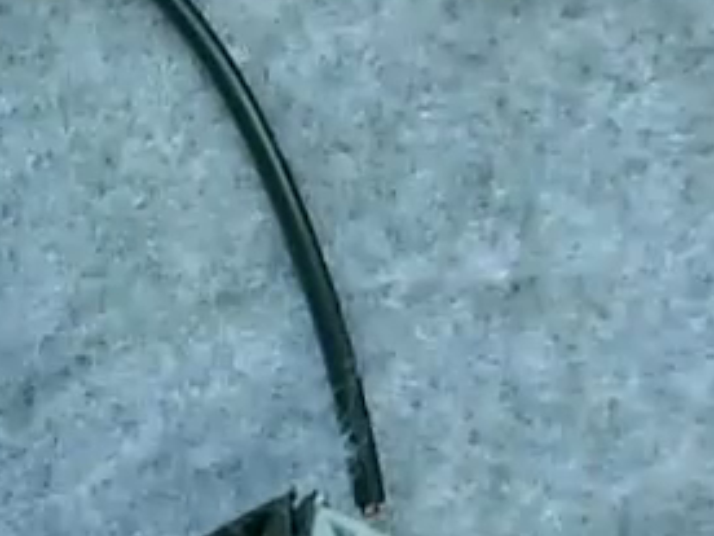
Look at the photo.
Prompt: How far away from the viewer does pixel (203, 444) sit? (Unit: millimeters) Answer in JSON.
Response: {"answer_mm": 149}

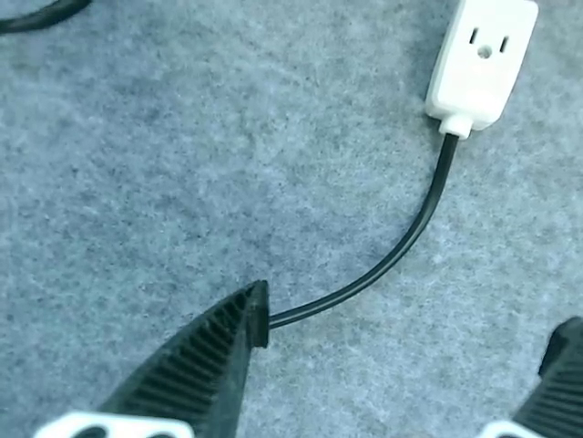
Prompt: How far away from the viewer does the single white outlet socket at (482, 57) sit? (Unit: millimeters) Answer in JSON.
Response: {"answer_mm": 156}

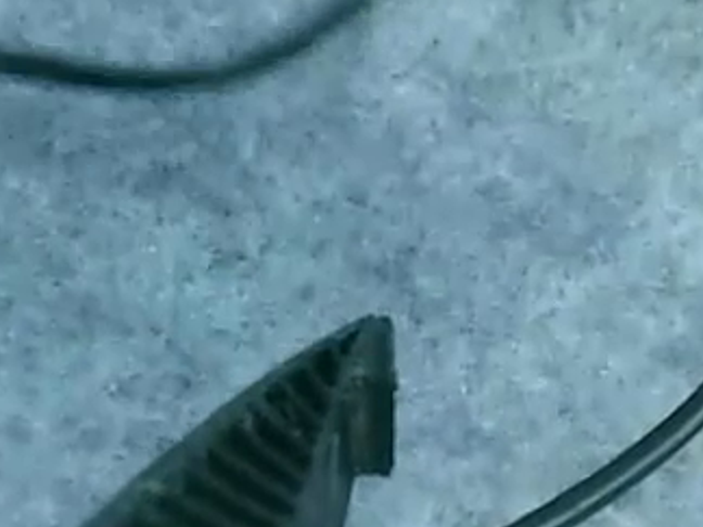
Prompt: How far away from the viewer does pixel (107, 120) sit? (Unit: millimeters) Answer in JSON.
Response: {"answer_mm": 161}

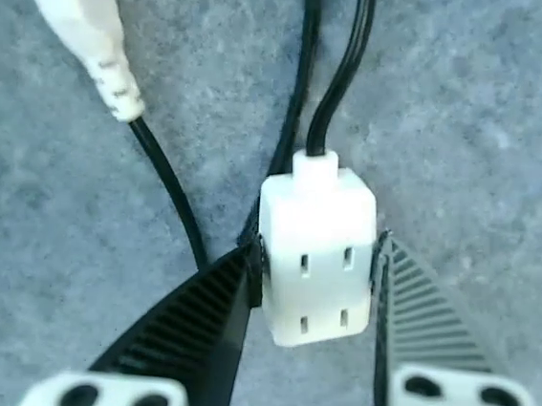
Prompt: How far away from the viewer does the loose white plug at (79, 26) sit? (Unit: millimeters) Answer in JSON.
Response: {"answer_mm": 101}

